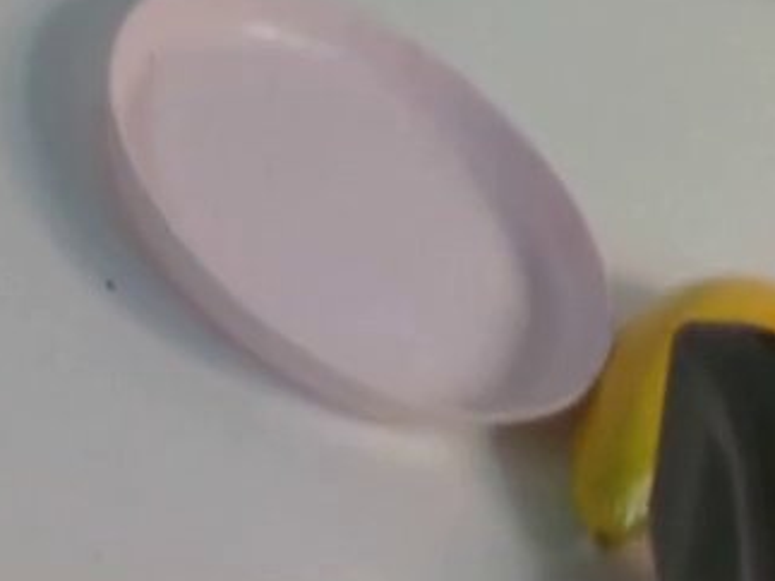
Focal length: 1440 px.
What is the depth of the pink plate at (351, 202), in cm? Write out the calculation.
True span ≈ 17.6 cm
Edge pixels: (113, 41), (591, 383)
Span in pixels = sqrt((591 - 113)^2 + (383 - 41)^2) = 588 px
Depth = focal length * true span / span in pixels = 1440 * 17.6 / 588 = 43.1 cm
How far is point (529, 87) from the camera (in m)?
0.586
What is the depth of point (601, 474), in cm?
40.1
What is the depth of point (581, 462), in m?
0.411
